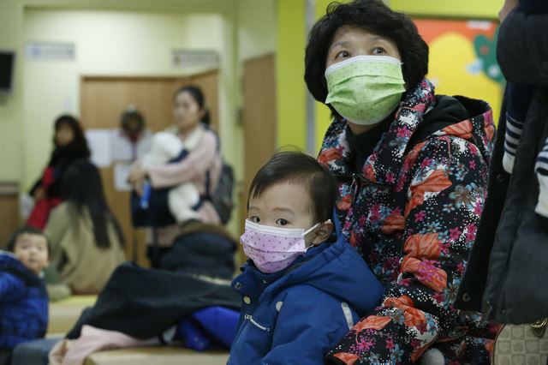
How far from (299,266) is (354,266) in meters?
0.13

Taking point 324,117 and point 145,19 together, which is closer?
point 324,117

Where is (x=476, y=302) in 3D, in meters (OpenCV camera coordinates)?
(0.36, 0.21, 1.71)

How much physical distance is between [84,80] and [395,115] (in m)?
10.8

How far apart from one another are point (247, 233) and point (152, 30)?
11.2 m

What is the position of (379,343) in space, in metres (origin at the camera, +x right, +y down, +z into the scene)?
(0.22, 0.34, 2.04)

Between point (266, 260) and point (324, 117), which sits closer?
point (266, 260)

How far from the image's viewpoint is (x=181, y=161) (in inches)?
276

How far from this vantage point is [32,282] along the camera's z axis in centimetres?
441

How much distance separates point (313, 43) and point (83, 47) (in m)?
10.6

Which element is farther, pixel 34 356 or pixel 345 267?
pixel 34 356

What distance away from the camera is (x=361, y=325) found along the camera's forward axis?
2070 millimetres

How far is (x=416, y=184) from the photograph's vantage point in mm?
2232

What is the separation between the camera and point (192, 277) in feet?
12.6

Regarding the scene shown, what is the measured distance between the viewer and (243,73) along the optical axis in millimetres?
10391

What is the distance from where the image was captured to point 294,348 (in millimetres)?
2025

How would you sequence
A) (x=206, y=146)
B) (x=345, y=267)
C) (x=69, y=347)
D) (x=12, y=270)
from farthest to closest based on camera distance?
(x=206, y=146) → (x=12, y=270) → (x=69, y=347) → (x=345, y=267)

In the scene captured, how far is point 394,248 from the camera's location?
2344 mm

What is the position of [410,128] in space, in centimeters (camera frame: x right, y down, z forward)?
(33, -13, 232)

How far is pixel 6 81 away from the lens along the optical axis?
1098 cm

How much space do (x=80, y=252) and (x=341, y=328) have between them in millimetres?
5813

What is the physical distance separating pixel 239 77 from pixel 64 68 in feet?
9.92

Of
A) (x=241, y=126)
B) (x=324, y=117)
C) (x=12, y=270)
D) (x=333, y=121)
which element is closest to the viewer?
(x=333, y=121)
